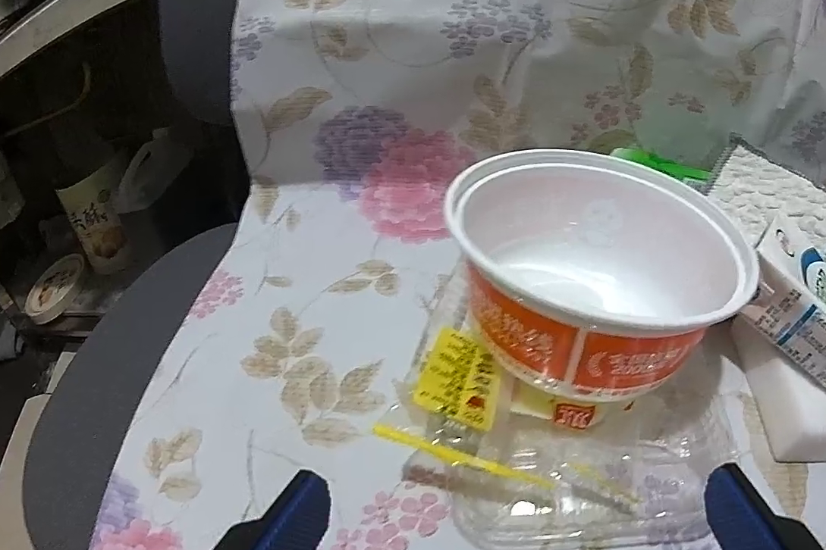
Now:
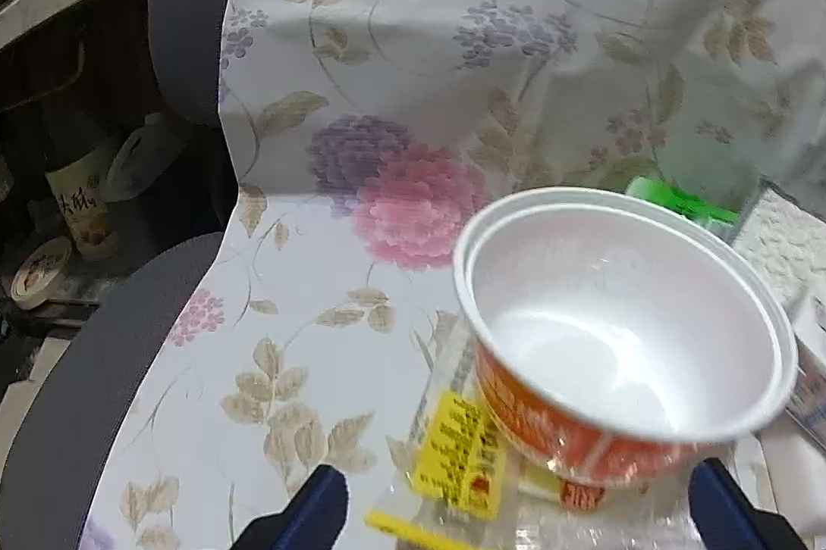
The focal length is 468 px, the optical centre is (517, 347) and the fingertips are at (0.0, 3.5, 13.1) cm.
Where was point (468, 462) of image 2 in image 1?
[465, 384]
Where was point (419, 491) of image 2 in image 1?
[421, 405]
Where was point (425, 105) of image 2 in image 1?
[419, 94]
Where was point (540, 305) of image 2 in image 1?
[528, 258]
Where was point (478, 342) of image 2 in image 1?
[471, 269]
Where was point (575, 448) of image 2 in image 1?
[559, 354]
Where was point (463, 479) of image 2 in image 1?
[460, 397]
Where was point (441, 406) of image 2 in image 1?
[441, 339]
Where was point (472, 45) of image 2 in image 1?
[458, 37]
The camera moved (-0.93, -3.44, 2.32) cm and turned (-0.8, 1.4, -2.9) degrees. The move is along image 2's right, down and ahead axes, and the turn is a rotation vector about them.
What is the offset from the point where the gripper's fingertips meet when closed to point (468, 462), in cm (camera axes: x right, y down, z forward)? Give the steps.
Match in image 1: (465, 384)
Lens distortion: small
Corrected for the turn = (465, 384) rotated by (0.8, -1.4, 2.9) degrees = (452, 375)
Shift in y = 375 - 462 = -87 px
Pixels from centre = 375 - 347 = 28 px
Depth = (focal length · move down - pixels from centre · move ahead) / shift = (468 · (-3.44) - 28 · 2.32) / (-87) = (-1609.92 - 64.96) / (-87) = -1674.88 / (-87) = 19.3 cm
Right of the camera ≈ -2.1 cm
Down from the camera ≈ 4.9 cm
From the fingertips = (right, down, depth) - fingertips = (-2.1, 4.9, 19.3) - (0.0, 3.5, 13.1) = (-2.1, 1.4, 6.2) cm
Would closing now pinch that exact spot? no
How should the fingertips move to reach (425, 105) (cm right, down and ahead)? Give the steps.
Match in image 1: (419, 94)
Lens distortion: too large to triangulate
Estimated depth ≈ 27.7 cm
Right of the camera ≈ -6.1 cm
Down from the camera ≈ -16.0 cm
From the fingertips = (right, down, depth) - fingertips = (-6.1, -16.0, 27.7) - (0.0, 3.5, 13.1) = (-6.1, -19.5, 14.6) cm
Would closing now pinch that exact spot? no
